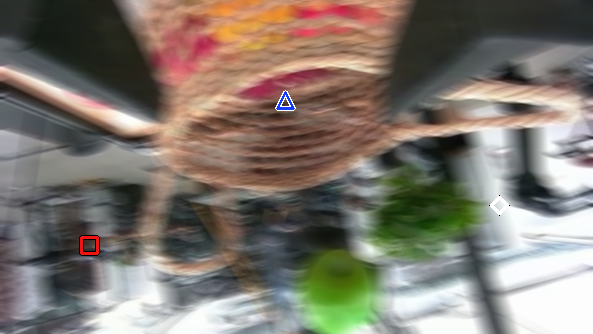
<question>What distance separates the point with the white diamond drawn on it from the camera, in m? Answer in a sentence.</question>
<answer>The point with the white diamond drawn on it is at a depth of 5.07 m.</answer>
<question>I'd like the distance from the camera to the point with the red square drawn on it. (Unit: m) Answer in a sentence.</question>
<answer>In camera coordinates, the point with the red square drawn on it has a depth of 3.78 m.</answer>
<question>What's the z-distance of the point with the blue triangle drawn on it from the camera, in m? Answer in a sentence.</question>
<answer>The distance between the lens and the point with the blue triangle drawn on it is 0.48 m.</answer>
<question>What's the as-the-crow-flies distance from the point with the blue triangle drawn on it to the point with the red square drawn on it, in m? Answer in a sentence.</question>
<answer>Going straight from the point with the blue triangle drawn on it to the point with the red square drawn on it covers 4.29 m.</answer>
